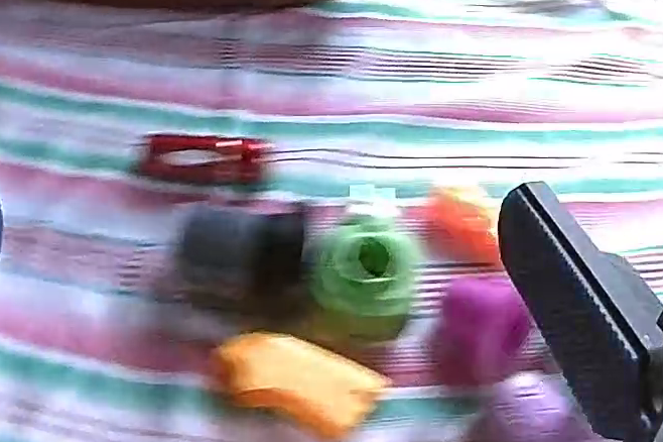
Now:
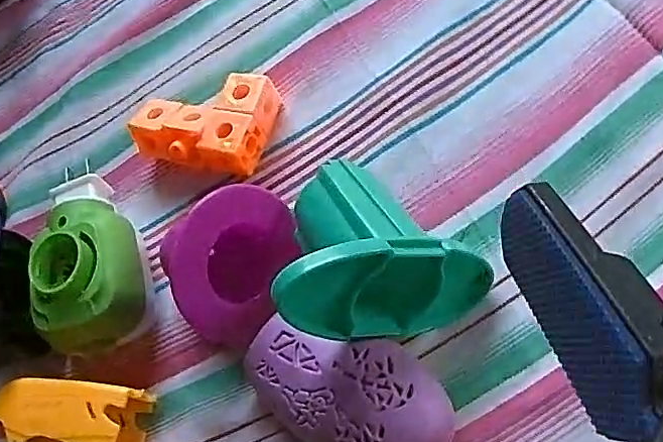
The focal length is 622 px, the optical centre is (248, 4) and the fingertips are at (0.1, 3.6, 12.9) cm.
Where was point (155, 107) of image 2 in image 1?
[459, 184]
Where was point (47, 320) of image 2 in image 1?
[338, 300]
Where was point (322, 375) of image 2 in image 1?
[548, 424]
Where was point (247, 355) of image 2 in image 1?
[482, 393]
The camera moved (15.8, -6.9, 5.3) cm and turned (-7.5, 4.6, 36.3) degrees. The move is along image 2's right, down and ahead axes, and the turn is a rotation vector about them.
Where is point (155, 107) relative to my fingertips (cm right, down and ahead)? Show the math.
In image 1: (459, 184)
Lens distortion: too large to triangulate
Depth ≈ 27.9 cm
Right of the camera ≈ -4.3 cm
Down from the camera ≈ 4.7 cm
Offset = (right, down, depth) − fingertips = (-4.3, 4.7, 27.9) − (0.1, 3.6, 12.9) = (-4.4, 1.1, 15.0) cm
Between the fingers? no
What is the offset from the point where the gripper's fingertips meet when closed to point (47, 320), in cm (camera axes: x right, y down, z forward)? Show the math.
In image 1: (338, 300)
Lens distortion: too large to triangulate
Depth ≈ 21.2 cm
Right of the camera ≈ -7.9 cm
Down from the camera ≈ 12.4 cm
Offset = (right, down, depth) − fingertips = (-7.9, 12.4, 21.2) − (0.1, 3.6, 12.9) = (-8.0, 8.8, 8.3) cm
Between the fingers? no
